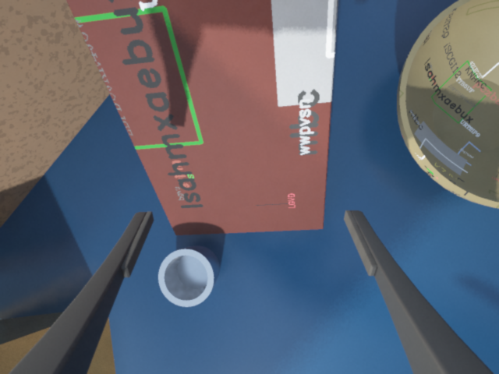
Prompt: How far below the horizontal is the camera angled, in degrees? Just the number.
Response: 83

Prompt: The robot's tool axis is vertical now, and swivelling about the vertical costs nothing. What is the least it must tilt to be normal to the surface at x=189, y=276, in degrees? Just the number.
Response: 0

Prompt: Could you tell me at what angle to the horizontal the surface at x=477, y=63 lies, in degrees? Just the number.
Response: 35

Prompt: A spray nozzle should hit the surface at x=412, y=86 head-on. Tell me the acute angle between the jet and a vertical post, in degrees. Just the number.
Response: 48

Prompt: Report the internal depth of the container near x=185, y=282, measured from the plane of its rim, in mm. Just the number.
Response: 19

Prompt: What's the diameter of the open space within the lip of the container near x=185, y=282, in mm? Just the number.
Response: 27

